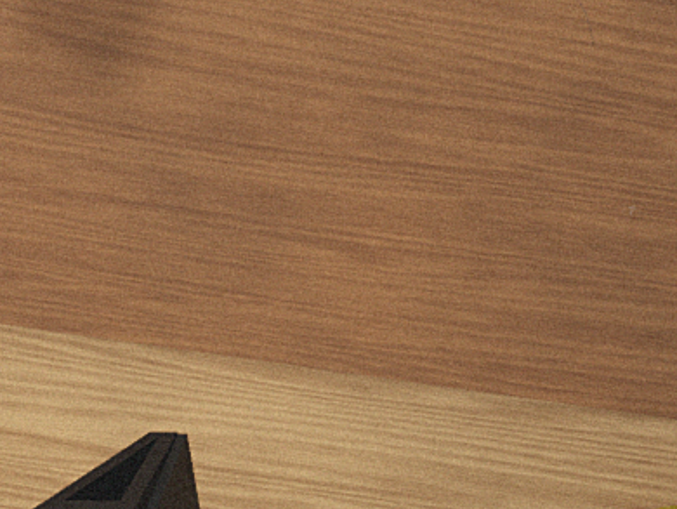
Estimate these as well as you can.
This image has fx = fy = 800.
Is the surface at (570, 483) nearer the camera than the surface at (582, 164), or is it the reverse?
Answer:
The surface at (582, 164).
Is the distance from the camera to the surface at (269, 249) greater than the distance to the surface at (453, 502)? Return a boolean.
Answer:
False
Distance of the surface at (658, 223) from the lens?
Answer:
About 21.8cm.
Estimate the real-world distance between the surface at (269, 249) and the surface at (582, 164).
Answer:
About 9.0cm.
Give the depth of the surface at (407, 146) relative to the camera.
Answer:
About 21.6cm.
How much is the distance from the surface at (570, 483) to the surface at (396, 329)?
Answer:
About 8.5cm.
